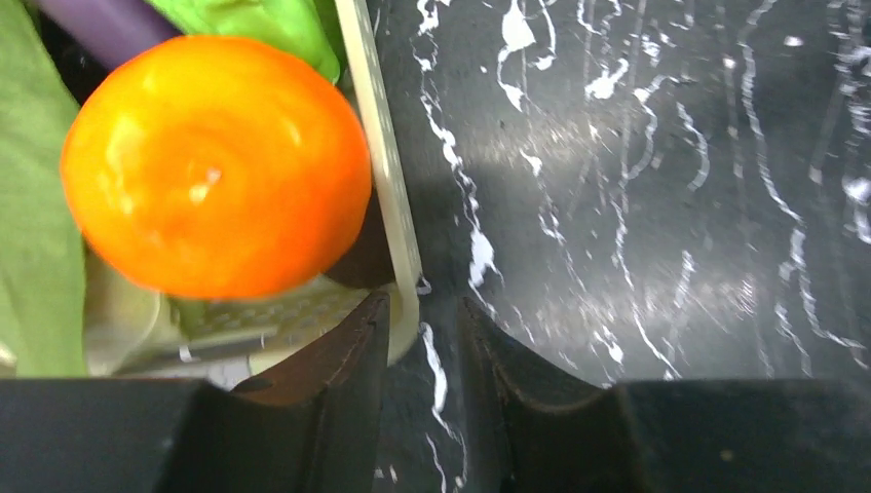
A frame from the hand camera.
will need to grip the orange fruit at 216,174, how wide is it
roughly 0.082 metres
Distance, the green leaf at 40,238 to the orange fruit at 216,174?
roughly 0.065 metres
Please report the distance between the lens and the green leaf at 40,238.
roughly 0.132 metres
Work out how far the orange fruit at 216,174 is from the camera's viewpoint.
roughly 0.116 metres
